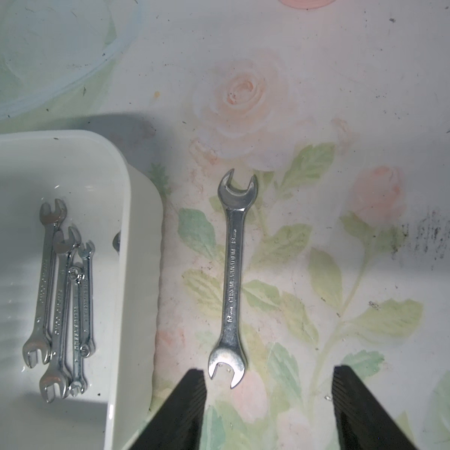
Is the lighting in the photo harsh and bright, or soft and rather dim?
Soft and rather dim
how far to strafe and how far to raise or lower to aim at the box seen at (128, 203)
Left 9.3 centimeters, then up 2.5 centimeters
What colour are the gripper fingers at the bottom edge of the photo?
Black
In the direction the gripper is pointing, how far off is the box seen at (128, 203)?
About 10.2 centimeters
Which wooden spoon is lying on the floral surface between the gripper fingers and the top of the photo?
It's a metal wrench, not a wooden spoon
